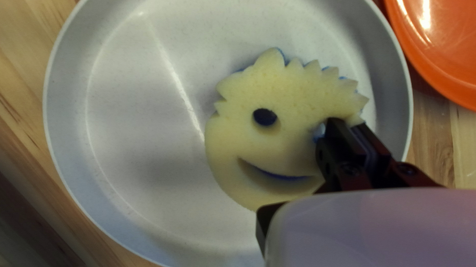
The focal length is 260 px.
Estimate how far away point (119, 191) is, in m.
0.223
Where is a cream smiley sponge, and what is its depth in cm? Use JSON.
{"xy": [281, 96], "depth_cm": 14.5}
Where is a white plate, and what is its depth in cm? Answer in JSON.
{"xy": [146, 52], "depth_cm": 17.8}
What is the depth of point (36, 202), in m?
0.233
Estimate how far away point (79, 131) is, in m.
0.197
